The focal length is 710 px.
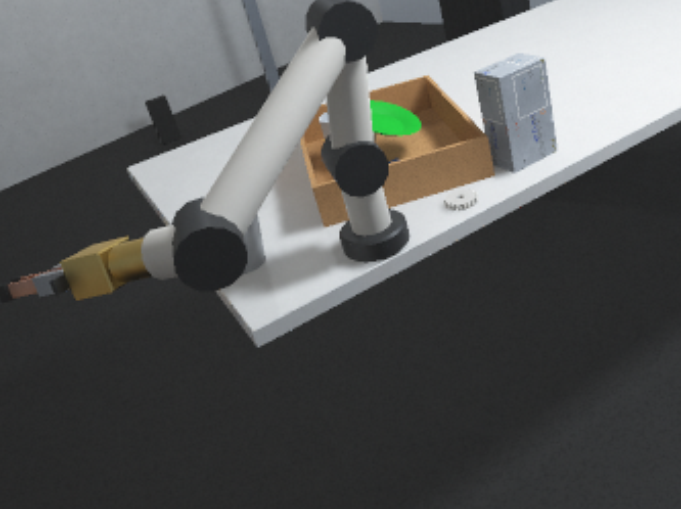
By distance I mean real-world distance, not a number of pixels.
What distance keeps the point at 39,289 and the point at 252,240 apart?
29.5cm

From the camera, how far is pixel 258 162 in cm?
84.0

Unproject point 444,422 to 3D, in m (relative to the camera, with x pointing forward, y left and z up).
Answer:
(1.785, -0.258, -0.406)

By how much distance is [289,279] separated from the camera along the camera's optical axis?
1076mm

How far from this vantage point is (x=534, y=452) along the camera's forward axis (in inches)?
64.16

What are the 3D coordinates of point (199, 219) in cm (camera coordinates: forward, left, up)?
(80.8, 15.5, 4.1)

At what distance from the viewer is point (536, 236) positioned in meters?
2.354

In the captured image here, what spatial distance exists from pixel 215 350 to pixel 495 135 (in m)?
1.395

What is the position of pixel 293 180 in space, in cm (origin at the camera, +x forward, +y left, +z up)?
(137.7, 9.0, 14.4)

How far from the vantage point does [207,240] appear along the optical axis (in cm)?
79.3

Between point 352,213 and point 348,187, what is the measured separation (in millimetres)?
61

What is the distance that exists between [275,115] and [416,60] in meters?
1.095

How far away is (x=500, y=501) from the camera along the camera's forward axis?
155.3 cm

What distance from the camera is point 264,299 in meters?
1.046

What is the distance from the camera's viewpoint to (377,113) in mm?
1357

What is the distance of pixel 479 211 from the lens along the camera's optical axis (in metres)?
1.096

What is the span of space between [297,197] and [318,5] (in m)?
0.452

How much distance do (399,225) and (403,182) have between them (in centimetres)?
13.6
